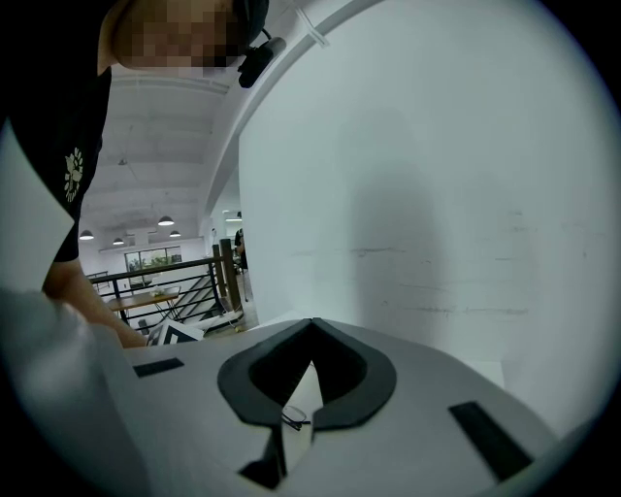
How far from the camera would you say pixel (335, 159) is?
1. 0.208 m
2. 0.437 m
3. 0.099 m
2
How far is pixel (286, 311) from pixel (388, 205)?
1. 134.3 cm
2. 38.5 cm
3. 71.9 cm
3
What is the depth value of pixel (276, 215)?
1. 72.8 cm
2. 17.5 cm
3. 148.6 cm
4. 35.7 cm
1
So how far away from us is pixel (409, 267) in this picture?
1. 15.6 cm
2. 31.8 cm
2
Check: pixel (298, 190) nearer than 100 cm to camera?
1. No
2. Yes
2
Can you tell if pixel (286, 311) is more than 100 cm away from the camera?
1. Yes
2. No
2
